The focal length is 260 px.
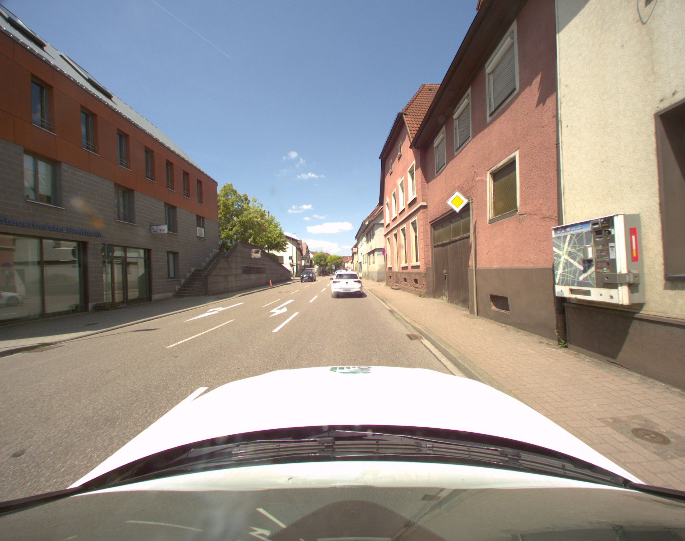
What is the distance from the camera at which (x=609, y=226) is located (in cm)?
292

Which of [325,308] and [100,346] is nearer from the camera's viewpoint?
[100,346]

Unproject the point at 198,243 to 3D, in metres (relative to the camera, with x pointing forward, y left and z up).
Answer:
(19.44, 11.29, 1.89)

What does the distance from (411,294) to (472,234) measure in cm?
615

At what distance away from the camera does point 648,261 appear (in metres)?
2.85

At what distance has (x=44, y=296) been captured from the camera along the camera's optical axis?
31.2 feet

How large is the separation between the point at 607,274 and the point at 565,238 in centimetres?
74

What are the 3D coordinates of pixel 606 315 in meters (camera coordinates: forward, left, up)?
(3.30, -3.33, -0.59)

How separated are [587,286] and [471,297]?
378 centimetres

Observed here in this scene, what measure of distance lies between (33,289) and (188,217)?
1002 cm

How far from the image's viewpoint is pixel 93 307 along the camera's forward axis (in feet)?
36.5

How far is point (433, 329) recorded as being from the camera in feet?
18.6

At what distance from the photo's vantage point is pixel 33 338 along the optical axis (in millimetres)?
6801

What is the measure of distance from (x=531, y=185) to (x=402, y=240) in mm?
10400

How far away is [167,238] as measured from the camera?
52.8ft

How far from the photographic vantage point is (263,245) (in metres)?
37.7

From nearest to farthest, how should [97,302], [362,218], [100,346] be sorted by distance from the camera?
[100,346]
[97,302]
[362,218]

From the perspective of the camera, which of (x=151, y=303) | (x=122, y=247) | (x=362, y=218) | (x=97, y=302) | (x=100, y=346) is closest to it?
(x=100, y=346)

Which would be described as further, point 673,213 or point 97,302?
point 97,302

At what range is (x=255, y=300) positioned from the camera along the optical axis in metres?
14.4

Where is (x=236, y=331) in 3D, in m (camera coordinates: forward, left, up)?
(6.48, 2.79, -1.55)

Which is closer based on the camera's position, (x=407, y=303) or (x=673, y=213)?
(x=673, y=213)

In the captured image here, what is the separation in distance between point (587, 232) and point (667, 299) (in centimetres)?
101
